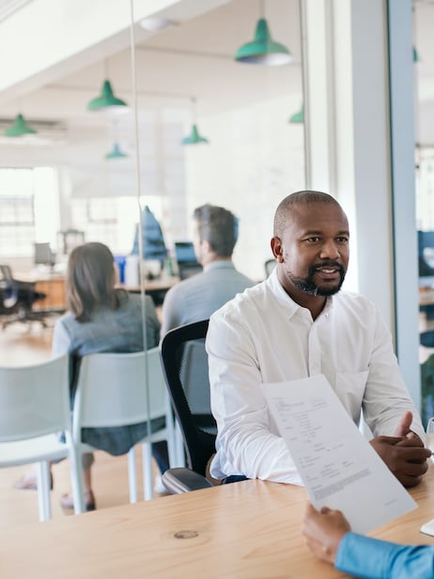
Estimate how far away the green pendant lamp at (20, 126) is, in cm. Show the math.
Opposite edges: (4, 132), (37, 132)
True span ≈ 13.7 cm
Apparent span = 37 − 4 = 33 px
Focal length ≈ 750 px
Depth = focal length × true span / apparent span = 750 × 13.7 / 33 = 311.4 cm
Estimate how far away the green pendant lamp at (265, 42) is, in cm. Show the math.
Opposite edges: (234, 57), (292, 57)
True span ≈ 26.7 cm
Apparent span = 292 − 234 = 58 px
Depth = focal length × true span / apparent span = 750 × 26.7 / 58 = 345.3 cm
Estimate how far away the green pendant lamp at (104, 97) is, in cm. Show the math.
Opposite edges: (86, 105), (128, 104)
True span ≈ 17.7 cm
Apparent span = √((128 − 86)² + (105 − 104)²) = 42 px
Depth = focal length × true span / apparent span = 750 × 17.7 / 42 = 316.1 cm
